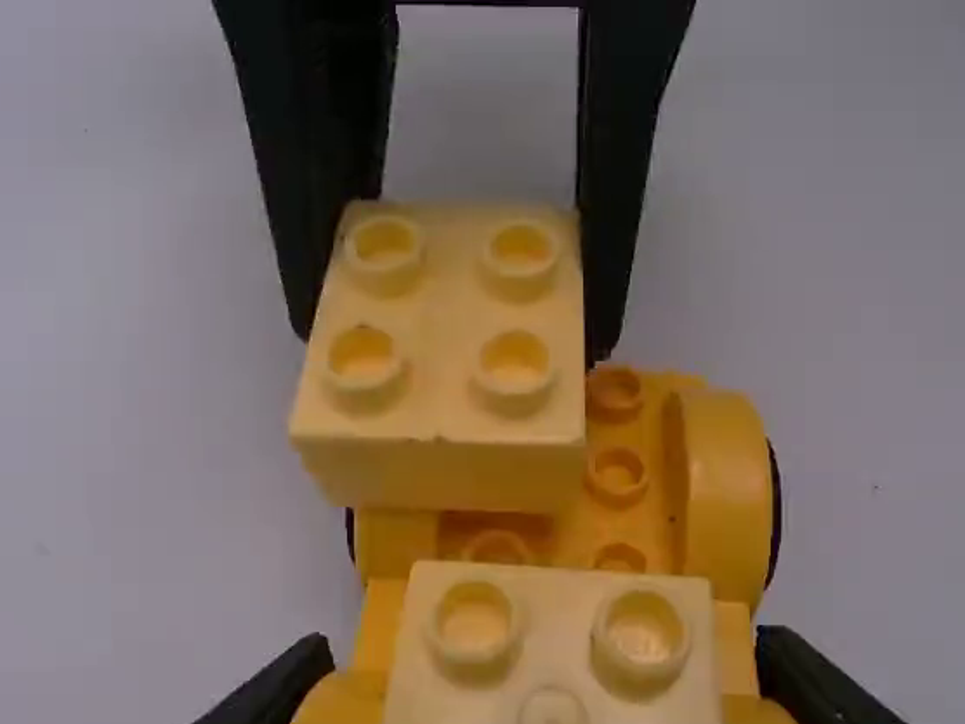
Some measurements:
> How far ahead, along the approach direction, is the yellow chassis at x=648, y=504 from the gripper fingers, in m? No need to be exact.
0.01 metres.
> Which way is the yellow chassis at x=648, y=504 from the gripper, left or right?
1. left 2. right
2.
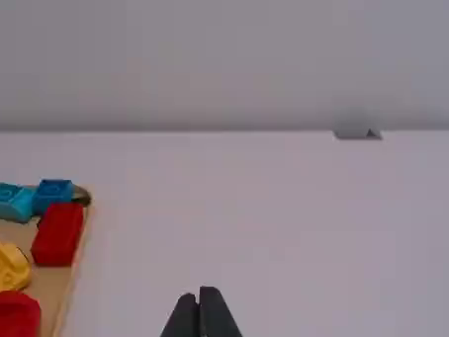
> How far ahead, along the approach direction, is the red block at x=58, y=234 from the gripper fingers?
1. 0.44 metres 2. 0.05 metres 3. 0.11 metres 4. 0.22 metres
4.
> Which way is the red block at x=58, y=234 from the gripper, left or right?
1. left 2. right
1.
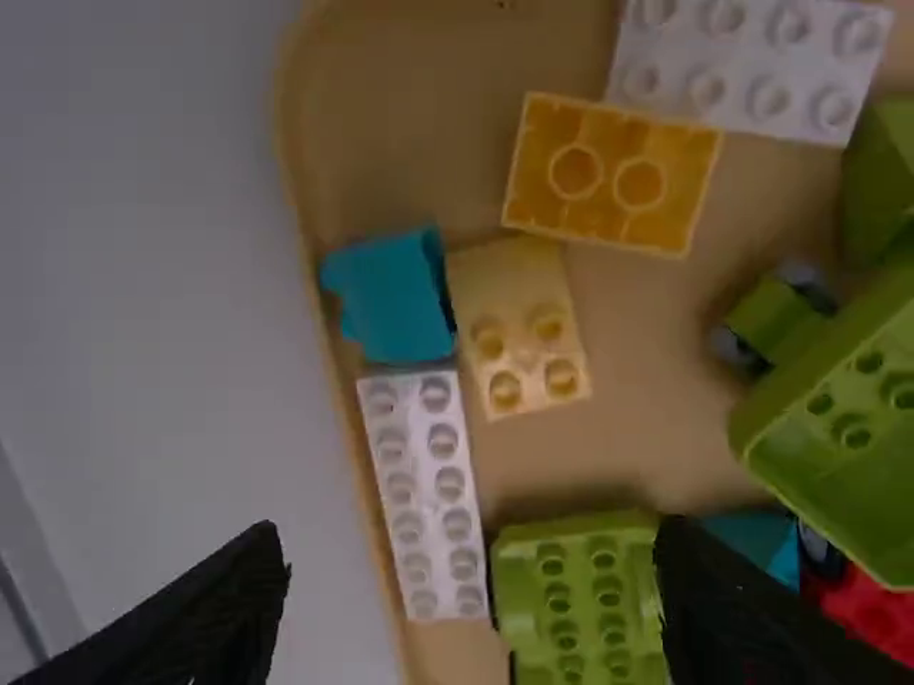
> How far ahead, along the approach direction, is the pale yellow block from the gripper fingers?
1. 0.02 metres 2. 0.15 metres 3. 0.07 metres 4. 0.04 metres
3.
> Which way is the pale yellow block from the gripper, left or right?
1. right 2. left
1.
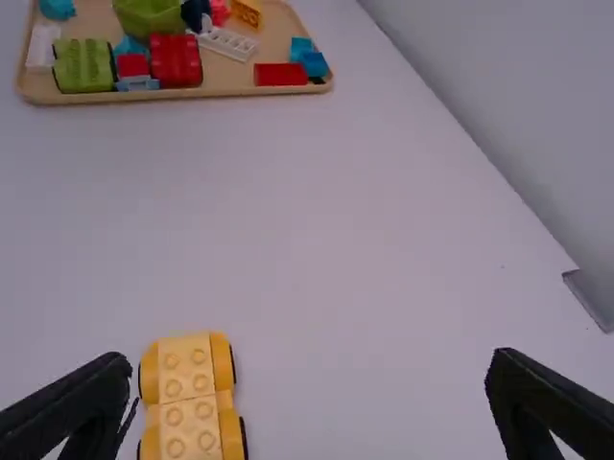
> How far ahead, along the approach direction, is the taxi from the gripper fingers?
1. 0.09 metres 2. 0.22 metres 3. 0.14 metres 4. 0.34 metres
1.
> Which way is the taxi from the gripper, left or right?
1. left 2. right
1.
